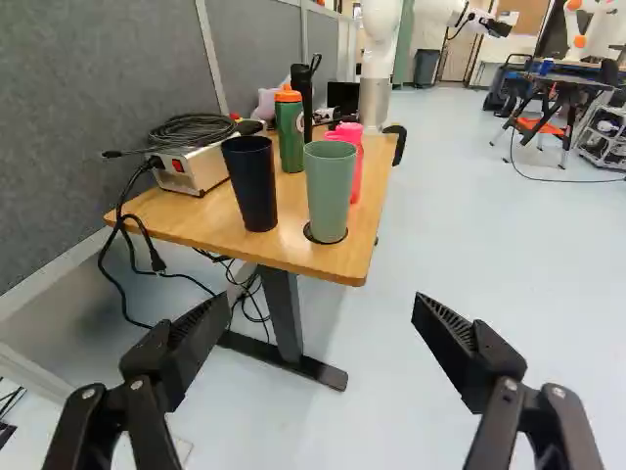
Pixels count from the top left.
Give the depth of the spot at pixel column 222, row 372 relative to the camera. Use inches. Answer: 36.0 inches.
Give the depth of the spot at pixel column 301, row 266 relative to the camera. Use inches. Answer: 16.2 inches.
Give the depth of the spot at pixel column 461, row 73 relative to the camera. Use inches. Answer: 261.6 inches.
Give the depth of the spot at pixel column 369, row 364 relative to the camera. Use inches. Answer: 37.1 inches.
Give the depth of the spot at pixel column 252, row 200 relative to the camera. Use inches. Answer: 16.8 inches.
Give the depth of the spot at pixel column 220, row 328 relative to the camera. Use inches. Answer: 6.5 inches.
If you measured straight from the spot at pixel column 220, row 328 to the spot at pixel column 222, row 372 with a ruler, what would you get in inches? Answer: 36.7 inches.
